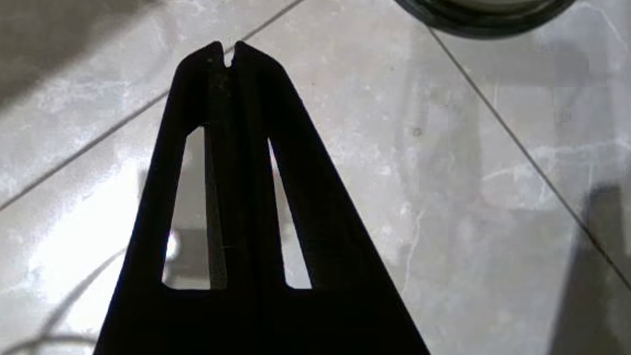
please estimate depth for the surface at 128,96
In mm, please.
Approximately 646 mm.
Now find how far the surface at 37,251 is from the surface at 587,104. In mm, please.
Approximately 530 mm.
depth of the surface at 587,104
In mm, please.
Approximately 733 mm.
